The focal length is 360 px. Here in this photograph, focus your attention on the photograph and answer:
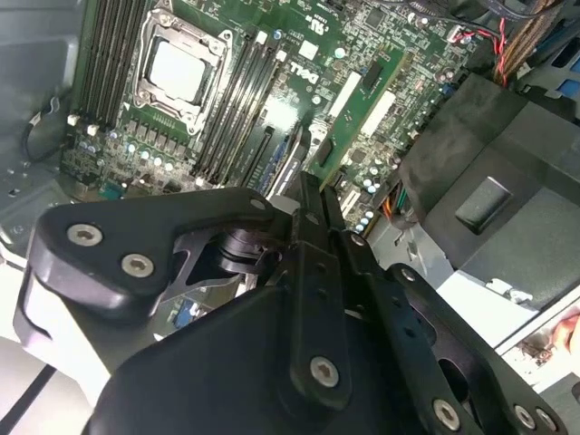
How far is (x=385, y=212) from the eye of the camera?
0.334m

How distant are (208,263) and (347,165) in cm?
26.5

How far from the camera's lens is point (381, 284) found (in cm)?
10.1

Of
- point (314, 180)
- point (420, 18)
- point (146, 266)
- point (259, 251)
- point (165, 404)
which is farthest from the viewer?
point (420, 18)

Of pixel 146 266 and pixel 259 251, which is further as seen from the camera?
pixel 259 251

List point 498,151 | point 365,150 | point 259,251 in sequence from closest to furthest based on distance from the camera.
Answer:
point 259,251 < point 498,151 < point 365,150

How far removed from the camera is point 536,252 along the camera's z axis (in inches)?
8.23

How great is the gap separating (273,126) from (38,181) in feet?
0.733

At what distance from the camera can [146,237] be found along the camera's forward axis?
0.082 metres

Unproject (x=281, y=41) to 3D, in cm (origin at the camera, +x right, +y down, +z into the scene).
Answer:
(-0.6, -14.5, 29.9)

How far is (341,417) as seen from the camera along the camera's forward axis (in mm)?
65

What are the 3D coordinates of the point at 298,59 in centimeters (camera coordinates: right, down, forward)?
(0.9, -13.4, 30.9)

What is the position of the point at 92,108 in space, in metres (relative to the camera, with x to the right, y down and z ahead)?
(-0.191, -0.104, 0.347)

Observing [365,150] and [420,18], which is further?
[365,150]

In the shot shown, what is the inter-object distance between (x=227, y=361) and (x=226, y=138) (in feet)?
1.005

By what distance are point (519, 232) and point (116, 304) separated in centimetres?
21.4

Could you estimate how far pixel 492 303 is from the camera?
235 millimetres

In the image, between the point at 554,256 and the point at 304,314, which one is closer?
the point at 304,314

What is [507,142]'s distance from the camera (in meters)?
0.205

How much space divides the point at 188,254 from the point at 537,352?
1.725 ft

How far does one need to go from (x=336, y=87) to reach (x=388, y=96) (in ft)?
0.149

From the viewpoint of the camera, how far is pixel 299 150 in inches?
10.99

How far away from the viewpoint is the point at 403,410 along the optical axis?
0.225 feet
